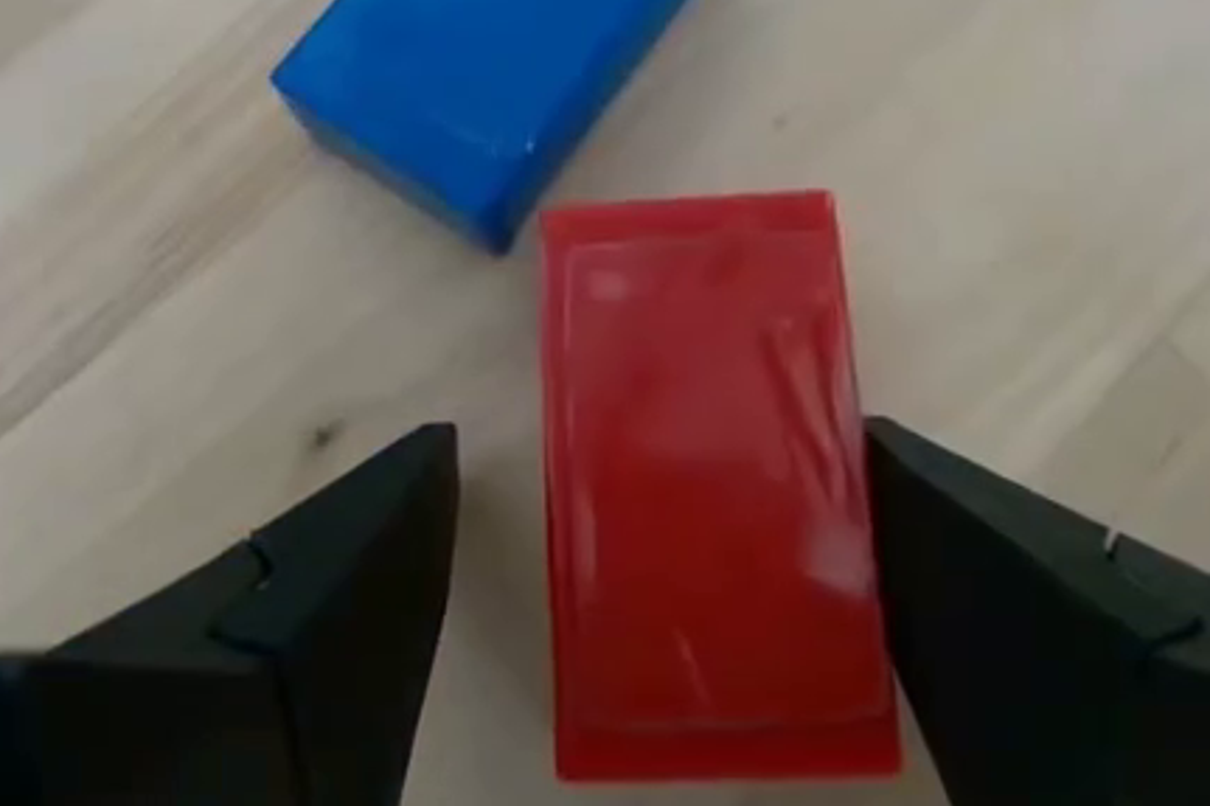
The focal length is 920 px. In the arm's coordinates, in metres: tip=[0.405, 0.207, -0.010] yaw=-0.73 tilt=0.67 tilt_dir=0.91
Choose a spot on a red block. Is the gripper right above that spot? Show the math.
Red block: pixel (720, 476)
Where the gripper would land: (666, 462)
Error right in the picture ≈ 0.005 m
Error up in the picture ≈ -0.004 m
Picture right, in the arm's axes = (cos(yaw), sin(yaw)) = (cos(-0.73), sin(-0.73)) = (0.745, -0.667)
Picture up, in the arm's axes = (-sin(yaw), cos(yaw)) = (0.667, 0.745)
Move = error right × picture right + error up × picture up = 0.005 × (0.745, -0.667) + (-0.004) × (0.667, 0.745) = (0.001, -0.006) m
Goal = tip + move = (0.405, 0.207) + (0.001, -0.006) = (0.406, 0.201) m
Length of the move = √(0.001² + (-0.006)²) = 0.006 m
Lined up (within 0.02 m)? 0.006 < 0.02, so yes
